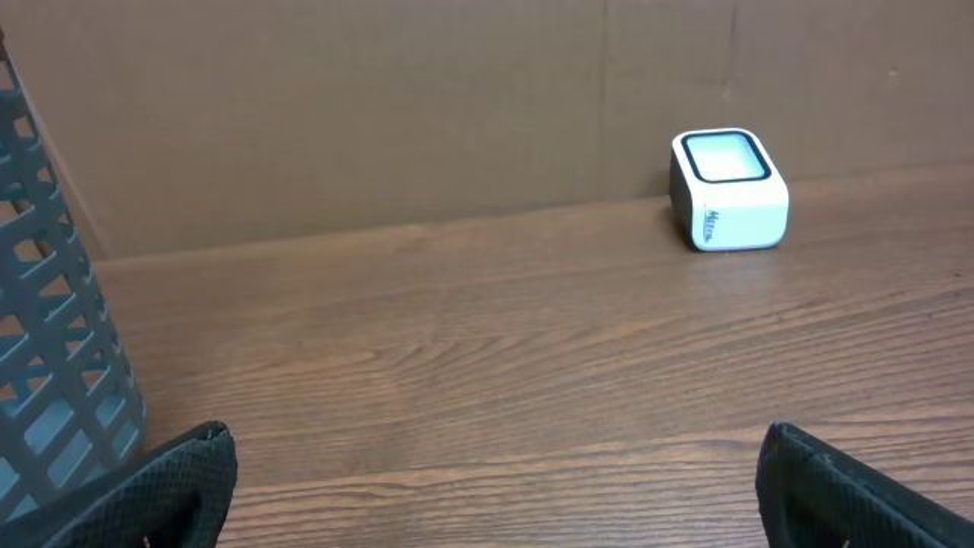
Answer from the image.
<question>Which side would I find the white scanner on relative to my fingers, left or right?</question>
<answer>Right</answer>
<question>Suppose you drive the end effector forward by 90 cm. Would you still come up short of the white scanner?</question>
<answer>No</answer>
